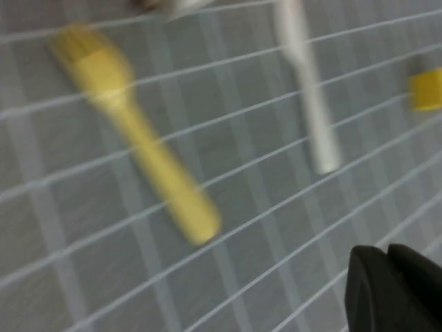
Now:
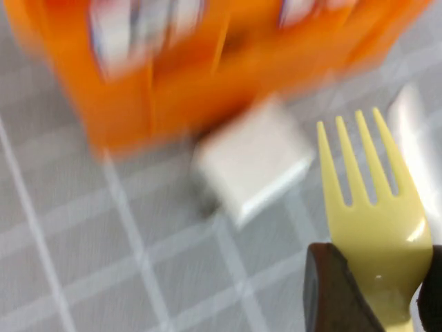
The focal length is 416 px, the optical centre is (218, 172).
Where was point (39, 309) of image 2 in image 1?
out of view
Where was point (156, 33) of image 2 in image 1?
out of view
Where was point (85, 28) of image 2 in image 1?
out of view
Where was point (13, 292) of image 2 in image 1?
out of view
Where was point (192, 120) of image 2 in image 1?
out of view
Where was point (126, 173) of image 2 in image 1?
out of view
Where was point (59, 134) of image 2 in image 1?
out of view
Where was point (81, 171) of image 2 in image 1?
out of view
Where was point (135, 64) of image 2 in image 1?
out of view
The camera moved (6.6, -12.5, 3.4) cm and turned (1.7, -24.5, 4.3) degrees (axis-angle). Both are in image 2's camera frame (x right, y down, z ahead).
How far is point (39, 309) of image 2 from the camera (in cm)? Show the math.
In image 1: out of view, so can't triangulate
Depth: about 23.9 cm
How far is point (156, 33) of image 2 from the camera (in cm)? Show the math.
In image 1: out of view, so can't triangulate
Depth: about 14.1 cm
